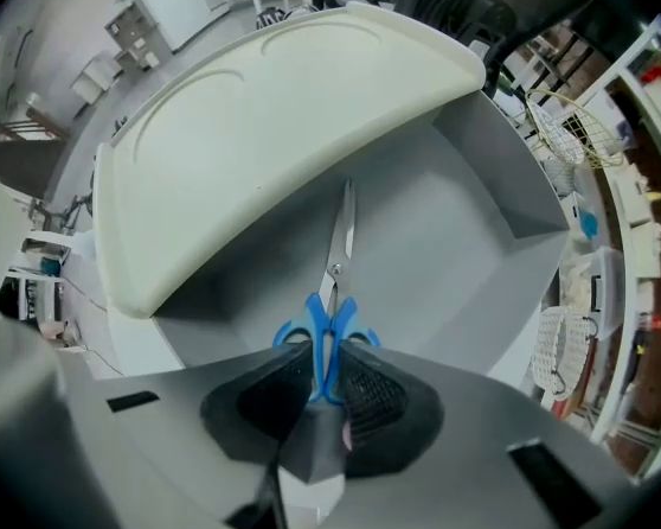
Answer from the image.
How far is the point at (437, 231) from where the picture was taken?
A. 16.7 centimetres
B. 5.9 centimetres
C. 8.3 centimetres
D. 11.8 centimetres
D.
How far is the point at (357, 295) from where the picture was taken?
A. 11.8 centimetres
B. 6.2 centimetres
A.
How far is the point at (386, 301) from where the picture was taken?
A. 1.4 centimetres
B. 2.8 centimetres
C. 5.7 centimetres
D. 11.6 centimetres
D.
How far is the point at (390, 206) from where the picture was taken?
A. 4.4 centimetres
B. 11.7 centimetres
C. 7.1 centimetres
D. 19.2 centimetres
B.
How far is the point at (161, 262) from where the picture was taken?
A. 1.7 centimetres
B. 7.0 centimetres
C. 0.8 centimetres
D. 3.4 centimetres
B.
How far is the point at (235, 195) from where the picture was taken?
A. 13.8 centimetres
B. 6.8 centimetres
B.
